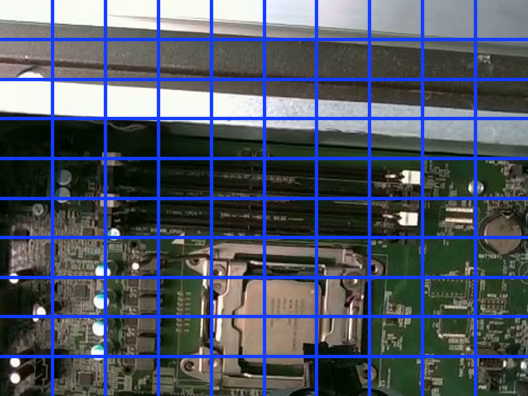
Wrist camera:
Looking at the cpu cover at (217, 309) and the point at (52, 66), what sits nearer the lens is the point at (52, 66).
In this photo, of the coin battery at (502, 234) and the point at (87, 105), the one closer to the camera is the point at (87, 105).
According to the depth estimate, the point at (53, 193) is 10 in from the camera.
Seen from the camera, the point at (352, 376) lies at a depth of 5 in.
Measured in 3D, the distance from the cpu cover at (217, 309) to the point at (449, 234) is 5 in.
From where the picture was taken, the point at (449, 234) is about 10 in away.
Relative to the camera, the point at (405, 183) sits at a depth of 9 in.
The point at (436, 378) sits 10 in from the camera.
